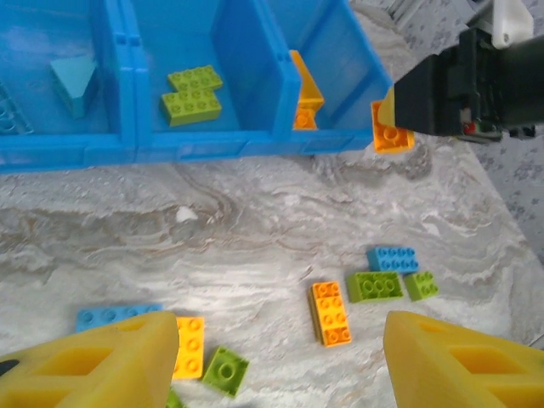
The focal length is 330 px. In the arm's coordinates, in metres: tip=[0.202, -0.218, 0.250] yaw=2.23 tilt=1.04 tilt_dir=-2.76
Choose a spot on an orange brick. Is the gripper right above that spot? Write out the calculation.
Orange brick: pixel (189, 361)
Going straight down, the gripper lands at: (161, 375)
Error right in the picture ~ 0.019 m
Error up in the picture ~ 0.010 m
Picture right, in the arm's axes = (cos(yaw), sin(yaw)) = (cos(2.23), sin(2.23)) = (-0.612, 0.790)
Picture up, in the arm's axes = (-sin(yaw), cos(yaw)) = (-0.790, -0.612)
Move = error right * picture right + error up * picture up = 0.019 * (-0.612, 0.790) + 0.010 * (-0.790, -0.612) = (-0.020, 0.009) m
Target = tip + move = (0.202, -0.218) + (-0.020, 0.009) = (0.182, -0.209) m
Distance to move = sqrt((-0.020)**2 + 0.009**2) = 0.022 m
Lined up (within 0.02 m)? 0.022 >= 0.02, so no
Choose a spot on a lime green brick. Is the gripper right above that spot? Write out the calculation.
Lime green brick: pixel (184, 108)
Going straight down, the gripper lands at: (161, 375)
Error right in the picture ~ -0.025 m (measured in the arm's xy plane; from this camera angle, the point appears right of the landing spot)
Error up in the picture ~ 0.270 m
Picture right, in the arm's axes = (cos(yaw), sin(yaw)) = (cos(2.23), sin(2.23)) = (-0.612, 0.790)
Picture up, in the arm's axes = (-sin(yaw), cos(yaw)) = (-0.790, -0.612)
Move = error right * picture right + error up * picture up = -0.025 * (-0.612, 0.790) + 0.270 * (-0.790, -0.612) = (-0.198, -0.185) m
Target = tip + move = (0.202, -0.218) + (-0.198, -0.185) = (0.004, -0.403) m
Distance to move = sqrt((-0.198)**2 + (-0.185)**2) = 0.271 m
Lined up (within 0.02 m)? 0.271 >= 0.02, so no
